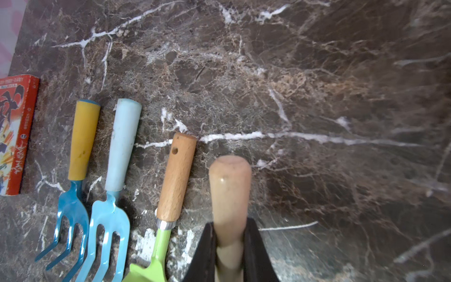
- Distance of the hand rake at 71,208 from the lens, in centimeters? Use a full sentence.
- In this image, the depth of the hand rake at 71,208 is roughly 21.6 cm.
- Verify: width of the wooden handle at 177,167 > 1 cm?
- yes
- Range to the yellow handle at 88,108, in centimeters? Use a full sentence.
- The estimated depth of the yellow handle at 88,108 from the camera is 21.0 cm.
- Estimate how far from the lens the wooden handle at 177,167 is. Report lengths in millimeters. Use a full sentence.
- The wooden handle at 177,167 sits 147 mm from the camera.
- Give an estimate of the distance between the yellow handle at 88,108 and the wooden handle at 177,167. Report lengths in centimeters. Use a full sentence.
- Going straight from the yellow handle at 88,108 to the wooden handle at 177,167 covers 16.4 cm.
